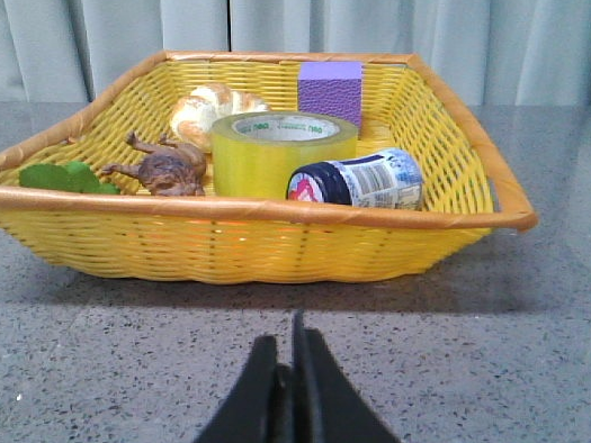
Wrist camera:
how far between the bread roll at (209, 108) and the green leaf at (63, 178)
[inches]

Approximately 9.0 inches

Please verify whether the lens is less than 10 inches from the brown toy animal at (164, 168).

No

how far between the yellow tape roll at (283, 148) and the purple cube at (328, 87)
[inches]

Approximately 6.5 inches

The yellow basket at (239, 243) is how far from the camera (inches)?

Approximately 10.8 inches

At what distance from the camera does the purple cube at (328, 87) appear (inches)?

Approximately 20.2 inches

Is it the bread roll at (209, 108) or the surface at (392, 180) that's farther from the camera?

The bread roll at (209, 108)

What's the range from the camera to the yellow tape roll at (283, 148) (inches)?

Approximately 14.6 inches

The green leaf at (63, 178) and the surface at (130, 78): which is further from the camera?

The surface at (130, 78)

